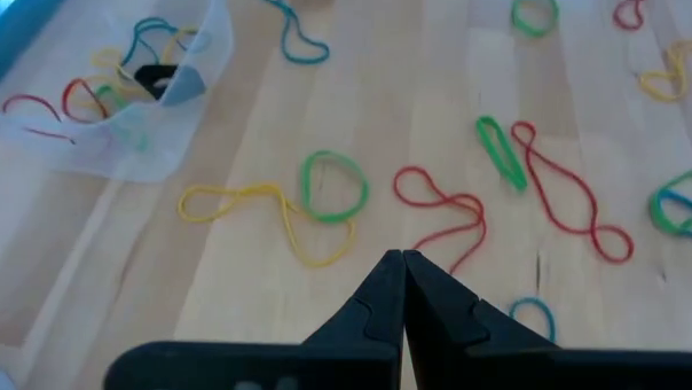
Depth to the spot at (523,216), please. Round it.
That's 0.27 m.

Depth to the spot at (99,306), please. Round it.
That's 0.25 m.

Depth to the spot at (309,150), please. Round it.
That's 0.31 m.

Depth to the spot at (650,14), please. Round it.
That's 0.38 m.

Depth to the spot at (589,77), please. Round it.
That's 0.34 m.

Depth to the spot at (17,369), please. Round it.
That's 0.23 m.

